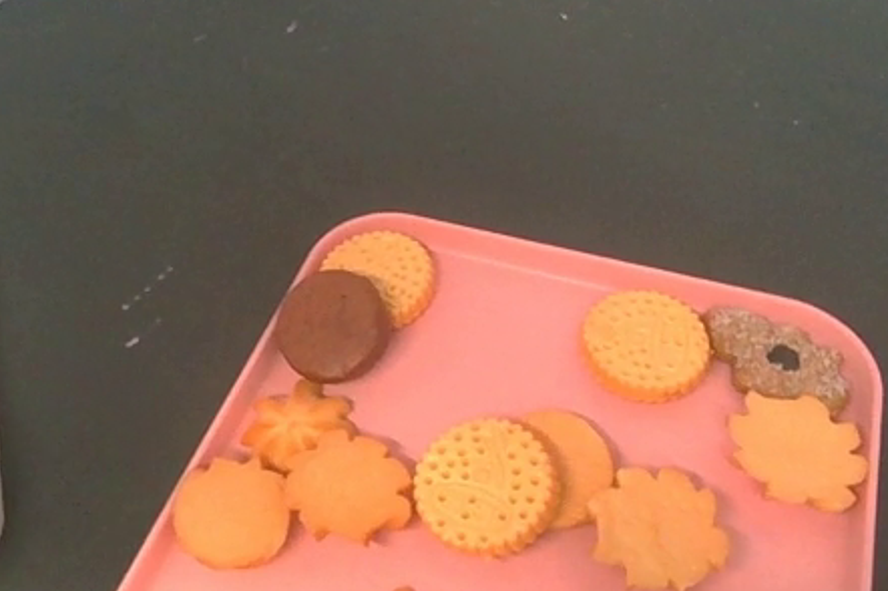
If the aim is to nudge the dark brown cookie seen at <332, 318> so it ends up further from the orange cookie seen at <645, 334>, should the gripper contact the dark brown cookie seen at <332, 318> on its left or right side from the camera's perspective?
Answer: Right
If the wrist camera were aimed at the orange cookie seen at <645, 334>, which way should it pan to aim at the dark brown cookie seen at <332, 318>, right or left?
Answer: Left
